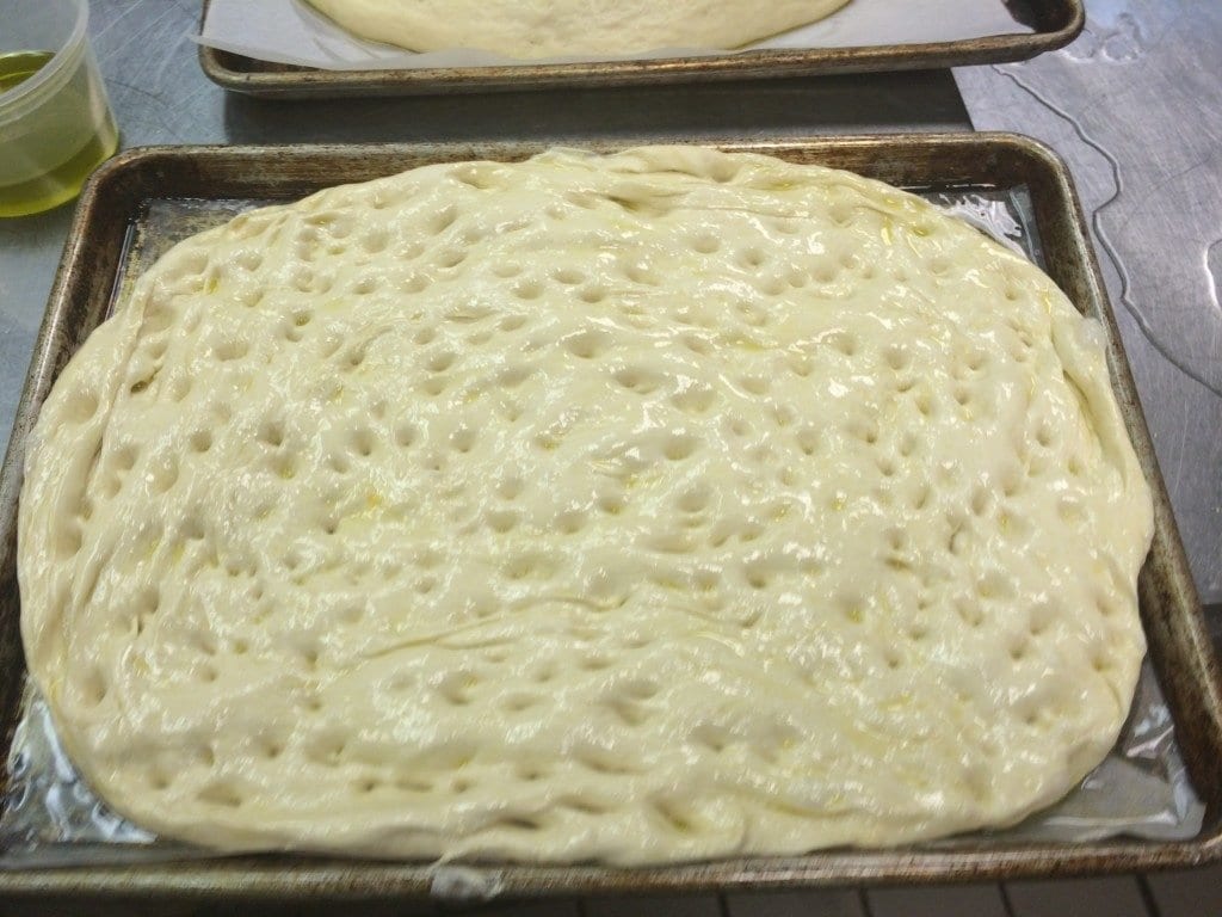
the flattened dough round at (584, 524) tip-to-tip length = 43.0 centimeters
